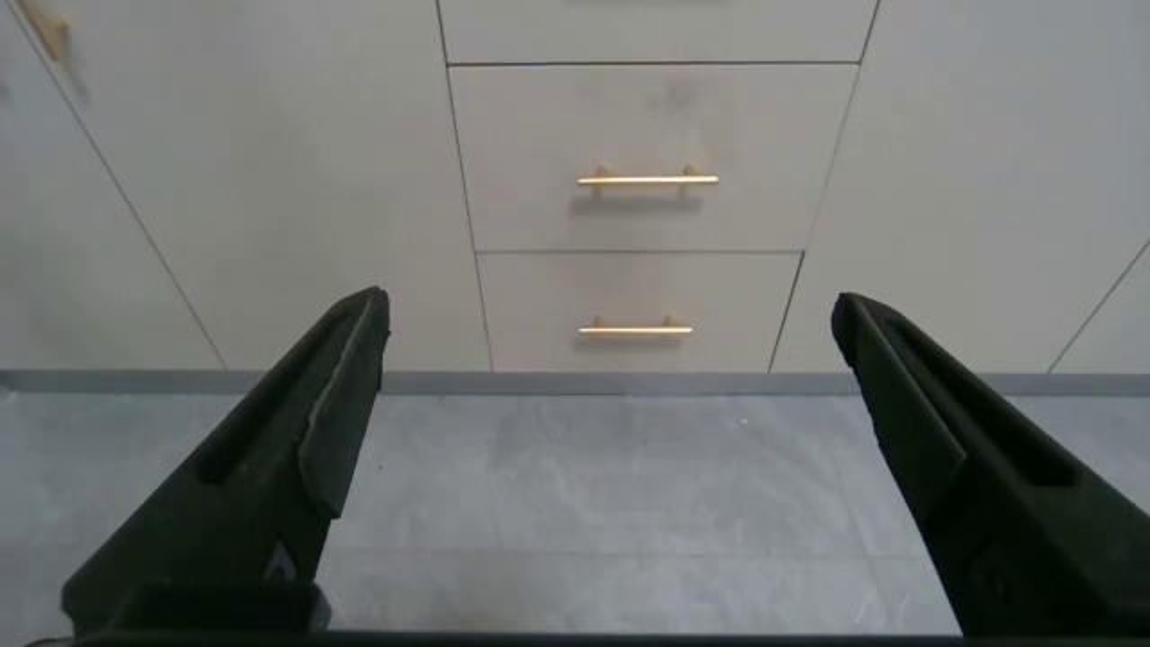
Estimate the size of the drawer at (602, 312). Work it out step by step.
True size ≈ 38.2 cm
Edges: (487, 312), (784, 312)
Apparent size = 784 − 487 = 297 px
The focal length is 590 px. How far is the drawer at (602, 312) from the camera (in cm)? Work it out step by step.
Distance from the camera = focal length × true size / apparent size = 590 × 38.2 / 297 = 75.9 cm
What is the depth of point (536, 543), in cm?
75.3
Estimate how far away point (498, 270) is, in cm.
71.5
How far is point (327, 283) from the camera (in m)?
0.739
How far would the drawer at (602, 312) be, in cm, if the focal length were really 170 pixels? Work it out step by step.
Distance from the camera = focal length × true size / apparent size = 170 × 38.2 / 297 = 21.9 cm
